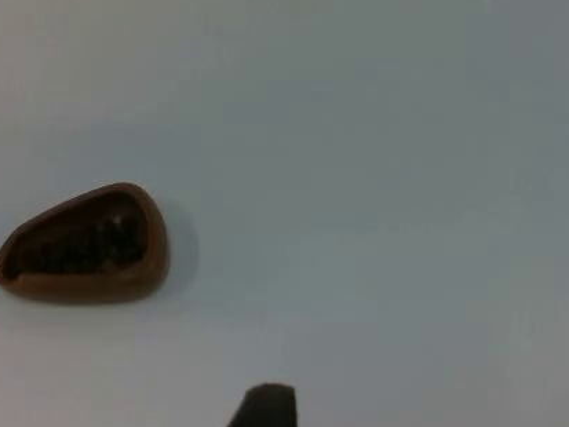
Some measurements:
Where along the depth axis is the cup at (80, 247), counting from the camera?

Roughly 484 millimetres.

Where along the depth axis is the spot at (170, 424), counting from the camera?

Roughly 426 millimetres.

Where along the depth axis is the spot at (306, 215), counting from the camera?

Roughly 510 millimetres.

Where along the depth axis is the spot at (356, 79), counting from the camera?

Roughly 588 millimetres.

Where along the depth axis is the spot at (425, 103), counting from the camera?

Roughly 568 millimetres.

